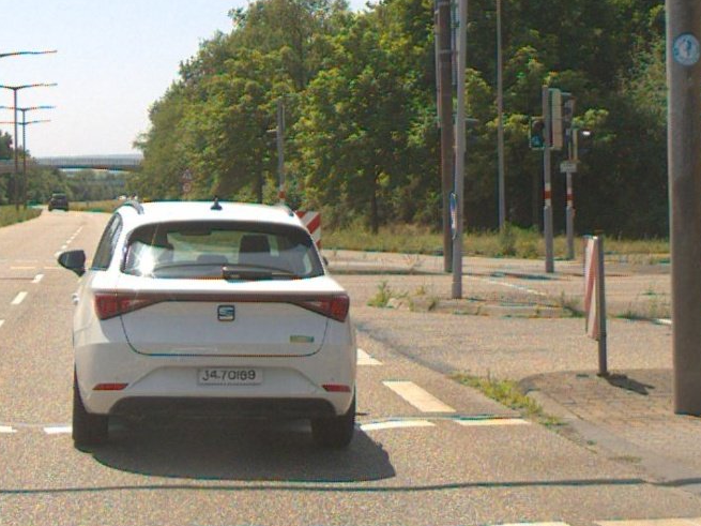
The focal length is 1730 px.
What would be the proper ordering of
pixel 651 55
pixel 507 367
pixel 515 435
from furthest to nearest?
pixel 651 55 > pixel 507 367 > pixel 515 435

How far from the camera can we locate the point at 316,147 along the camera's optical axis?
196 ft

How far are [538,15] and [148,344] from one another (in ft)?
167

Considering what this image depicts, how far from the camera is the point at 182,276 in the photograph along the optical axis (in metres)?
9.67

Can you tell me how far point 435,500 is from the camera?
895cm

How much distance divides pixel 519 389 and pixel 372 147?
151 feet

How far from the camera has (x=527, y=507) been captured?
28.6 ft

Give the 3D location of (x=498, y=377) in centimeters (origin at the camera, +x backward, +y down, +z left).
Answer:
(-1448, 89, -121)

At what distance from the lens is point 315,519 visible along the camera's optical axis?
27.1 ft

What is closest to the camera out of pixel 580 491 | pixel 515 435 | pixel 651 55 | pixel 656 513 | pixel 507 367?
pixel 656 513

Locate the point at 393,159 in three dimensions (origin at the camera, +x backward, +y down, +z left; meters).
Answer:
(-59.89, -3.41, -1.46)

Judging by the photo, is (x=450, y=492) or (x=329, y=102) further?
(x=329, y=102)

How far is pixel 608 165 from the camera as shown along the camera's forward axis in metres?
60.5

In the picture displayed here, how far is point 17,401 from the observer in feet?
41.7

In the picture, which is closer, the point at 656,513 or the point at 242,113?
the point at 656,513

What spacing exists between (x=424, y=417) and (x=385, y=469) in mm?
2132

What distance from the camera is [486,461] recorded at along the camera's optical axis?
10.0 metres

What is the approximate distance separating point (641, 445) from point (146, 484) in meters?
3.29

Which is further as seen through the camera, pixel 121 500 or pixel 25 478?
pixel 25 478

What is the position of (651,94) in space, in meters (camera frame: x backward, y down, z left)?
(-60.49, -5.51, -10.29)

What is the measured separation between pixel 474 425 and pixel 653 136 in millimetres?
47561

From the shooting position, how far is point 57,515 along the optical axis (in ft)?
27.2

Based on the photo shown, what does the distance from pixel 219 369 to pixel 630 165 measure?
4873 cm
